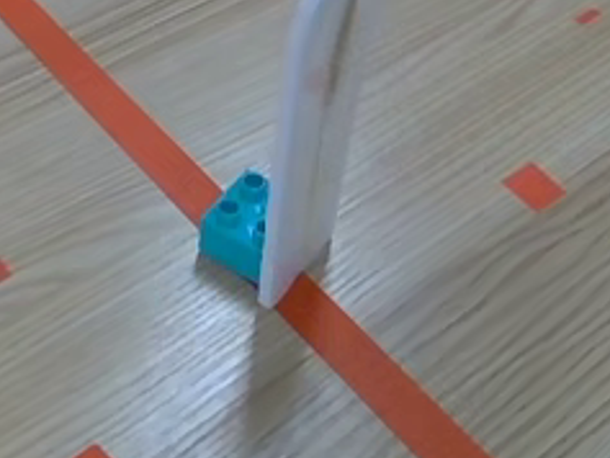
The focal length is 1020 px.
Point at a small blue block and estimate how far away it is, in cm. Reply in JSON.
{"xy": [232, 230], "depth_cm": 36.3}
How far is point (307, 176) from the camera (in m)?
0.318
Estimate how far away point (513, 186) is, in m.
0.399
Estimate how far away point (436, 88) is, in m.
0.433
